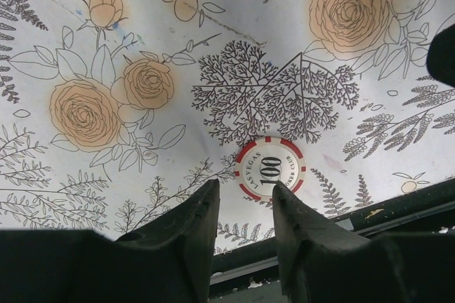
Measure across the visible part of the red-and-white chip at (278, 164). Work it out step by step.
Physical size ≈ 4.0 cm
Opposite edges: (238, 179), (303, 155)
Size in pixels = sqrt((303 - 238)^2 + (179 - 155)^2) = 69 px
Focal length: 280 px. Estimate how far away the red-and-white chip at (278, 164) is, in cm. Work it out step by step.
Depth = focal length * physical size / size in pixels = 280 * 4.0 / 69 = 16.2 cm
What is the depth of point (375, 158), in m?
0.156
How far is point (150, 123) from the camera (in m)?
0.153
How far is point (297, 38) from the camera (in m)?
0.135
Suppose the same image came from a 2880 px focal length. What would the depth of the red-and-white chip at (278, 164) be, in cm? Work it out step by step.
Depth = focal length * physical size / size in pixels = 2880 * 4.0 / 69 = 167.0 cm
